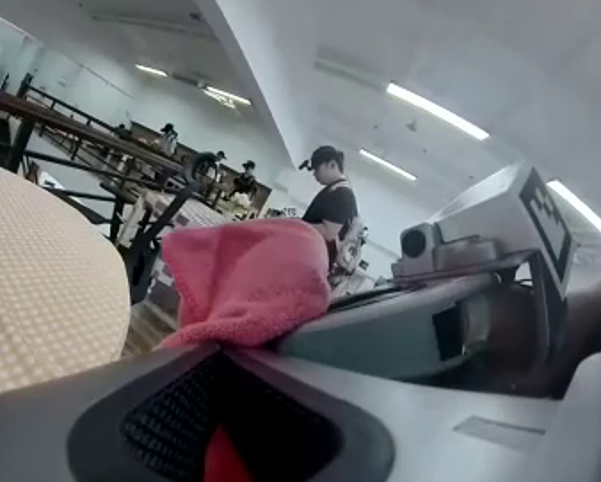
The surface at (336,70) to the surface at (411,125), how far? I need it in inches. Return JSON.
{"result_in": 65.1}

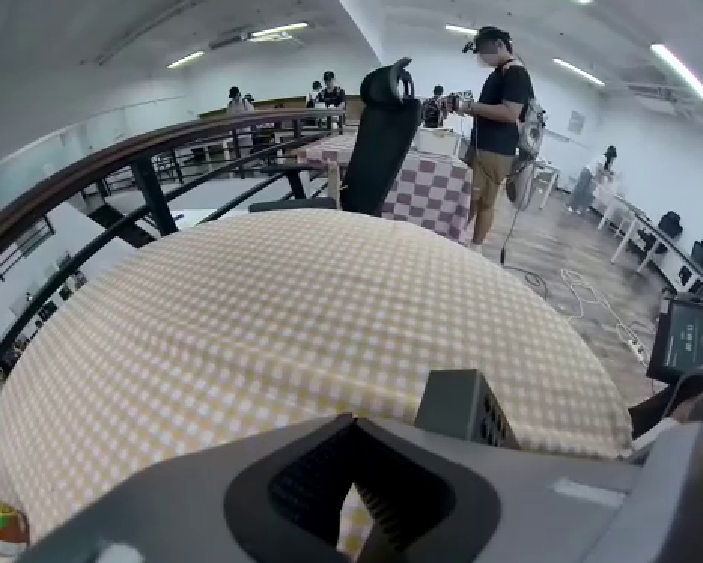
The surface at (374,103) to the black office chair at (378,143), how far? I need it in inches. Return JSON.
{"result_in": 6.4}

